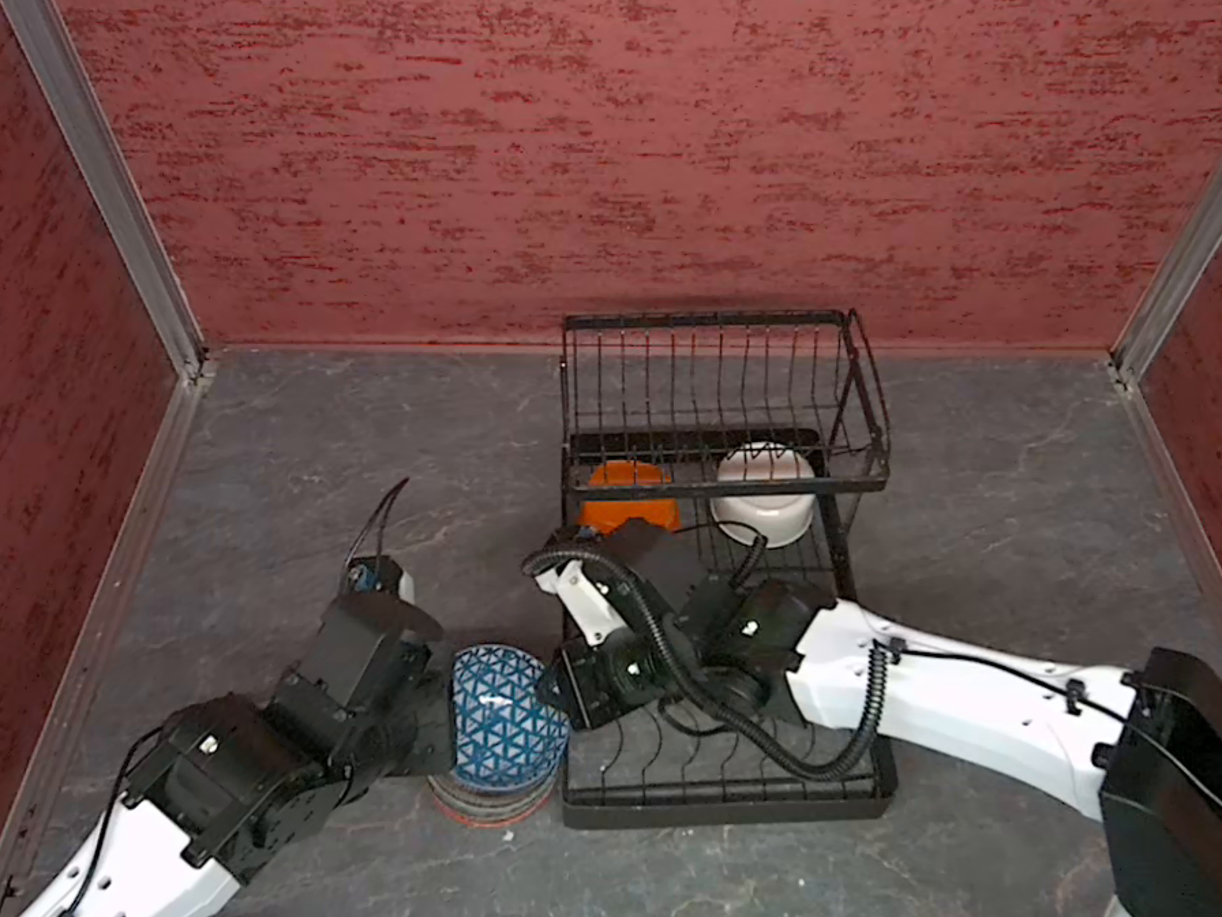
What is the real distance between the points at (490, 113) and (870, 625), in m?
0.681
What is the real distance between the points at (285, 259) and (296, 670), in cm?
74.1
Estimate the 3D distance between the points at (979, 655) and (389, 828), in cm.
56.2
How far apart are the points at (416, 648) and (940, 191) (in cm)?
80.4
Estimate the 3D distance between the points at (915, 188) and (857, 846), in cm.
67.9
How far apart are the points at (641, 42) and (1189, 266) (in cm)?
69.9
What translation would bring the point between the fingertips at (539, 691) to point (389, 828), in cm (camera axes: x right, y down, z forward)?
-13.6, 13.4, 5.4
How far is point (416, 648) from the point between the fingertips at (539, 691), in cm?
26.3
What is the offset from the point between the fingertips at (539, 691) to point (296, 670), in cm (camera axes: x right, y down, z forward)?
-11.6, -7.5, -25.6
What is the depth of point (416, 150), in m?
1.046
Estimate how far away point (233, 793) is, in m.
0.485
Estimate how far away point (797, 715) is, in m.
0.603
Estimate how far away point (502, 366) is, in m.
1.227
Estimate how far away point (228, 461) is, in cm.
112.9
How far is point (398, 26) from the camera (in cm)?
94.5
